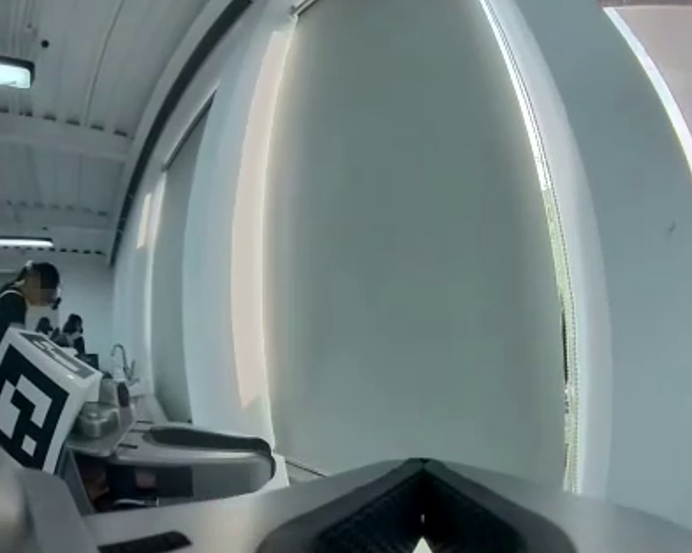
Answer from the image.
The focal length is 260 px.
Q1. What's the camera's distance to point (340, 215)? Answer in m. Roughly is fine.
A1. Roughly 0.62 meters.

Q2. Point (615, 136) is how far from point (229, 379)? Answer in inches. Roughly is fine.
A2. Roughly 35 inches.

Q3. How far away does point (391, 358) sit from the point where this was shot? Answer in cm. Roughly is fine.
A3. Roughly 47 centimeters.

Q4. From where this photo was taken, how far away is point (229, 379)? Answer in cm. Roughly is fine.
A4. Roughly 69 centimeters.

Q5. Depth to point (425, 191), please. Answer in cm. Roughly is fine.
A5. Roughly 48 centimeters.

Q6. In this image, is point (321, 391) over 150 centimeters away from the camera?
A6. No.

